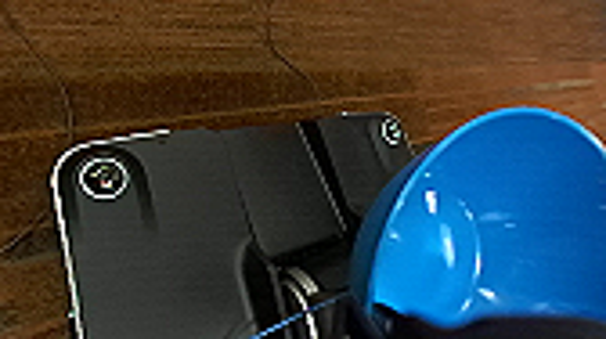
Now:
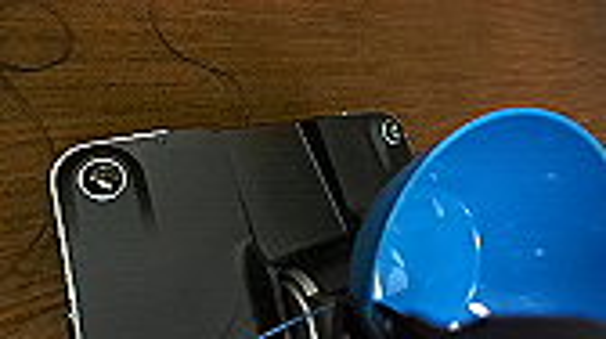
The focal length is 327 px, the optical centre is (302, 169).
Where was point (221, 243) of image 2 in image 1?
[222, 241]
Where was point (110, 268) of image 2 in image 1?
[111, 267]
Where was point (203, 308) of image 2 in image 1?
[204, 305]
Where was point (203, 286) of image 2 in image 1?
[204, 284]
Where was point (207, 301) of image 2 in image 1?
[207, 298]
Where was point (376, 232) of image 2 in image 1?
on the gripper
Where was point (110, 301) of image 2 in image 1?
[111, 299]
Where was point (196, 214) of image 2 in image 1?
[196, 212]
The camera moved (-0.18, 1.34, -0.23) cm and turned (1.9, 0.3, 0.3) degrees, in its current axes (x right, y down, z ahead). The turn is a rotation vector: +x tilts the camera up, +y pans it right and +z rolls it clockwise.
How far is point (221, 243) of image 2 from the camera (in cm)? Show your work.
Match in image 1: (222, 241)
Lens distortion: small
Corrected for the turn = (222, 241) rotated by (-1.9, -0.3, -0.3) degrees = (220, 253)
Shift in y = 253 - 243 = 10 px
Pixels from centre = 253 - 169 = 84 px
Depth = (focal length * move down - pixels from centre * move ahead) / shift = (327 * 1.34 - 84 * (-0.23)) / 10 = (438.18 - (-19.32)) / 10 = 457.5 / 10 = 45.8 cm
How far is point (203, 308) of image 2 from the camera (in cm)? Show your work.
Match in image 1: (204, 305)
Lens distortion: small
Corrected for the turn = (204, 305) rotated by (-1.9, -0.3, -0.3) degrees = (201, 319)
Shift in y = 319 - 308 = 11 px
Pixels from centre = 319 - 169 = 150 px
Depth = (focal length * move down - pixels from centre * move ahead) / shift = (327 * 1.34 - 150 * (-0.23)) / 11 = (438.18 - (-34.5)) / 11 = 472.68 / 11 = 43.0 cm
